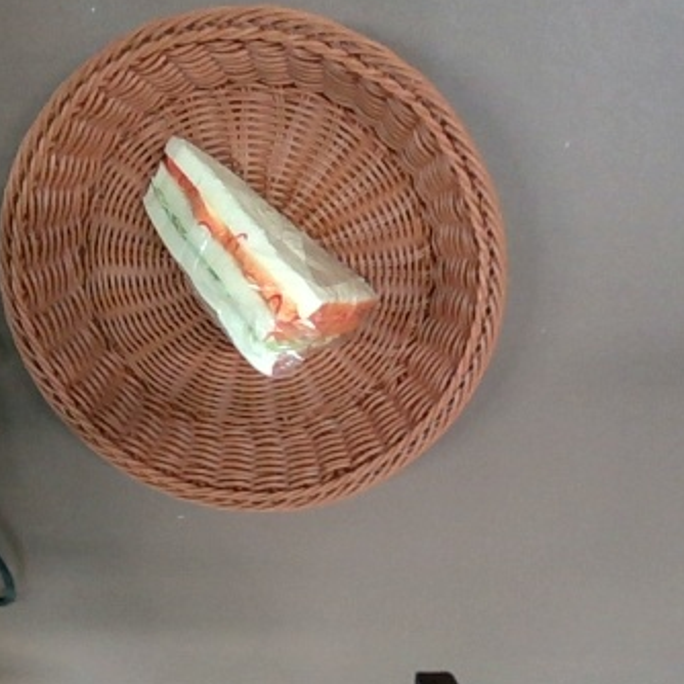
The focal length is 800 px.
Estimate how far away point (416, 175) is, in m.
0.465
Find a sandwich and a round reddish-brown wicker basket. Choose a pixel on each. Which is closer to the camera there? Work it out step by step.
Sandwich: at (252, 259), depth ≈ 40.5 cm
Round reddish-brown wicker basket: at (89, 392), depth ≈ 49.5 cm
Depths: 40.5 < 49.5
Closer to the camera: sandwich
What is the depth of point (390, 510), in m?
0.569
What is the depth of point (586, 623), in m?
0.595
